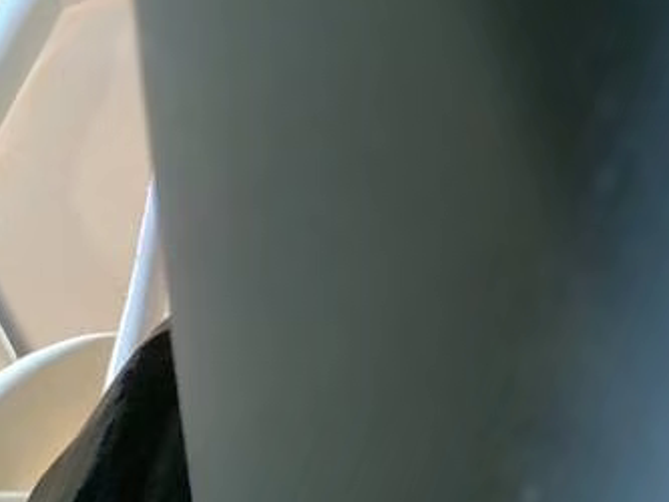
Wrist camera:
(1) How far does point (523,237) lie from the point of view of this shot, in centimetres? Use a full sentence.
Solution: In camera coordinates, point (523,237) has a depth of 4.4 cm.
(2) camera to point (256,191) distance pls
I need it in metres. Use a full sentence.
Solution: The distance between the lens and point (256,191) is 0.050 m.
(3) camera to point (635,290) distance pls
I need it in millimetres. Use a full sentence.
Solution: Point (635,290) is at a depth of 45 mm.
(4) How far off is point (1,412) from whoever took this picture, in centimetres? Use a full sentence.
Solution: The camera is separated from point (1,412) by 13.7 cm.
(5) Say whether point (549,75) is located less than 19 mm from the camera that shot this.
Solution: No.
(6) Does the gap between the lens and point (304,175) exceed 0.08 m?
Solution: No.
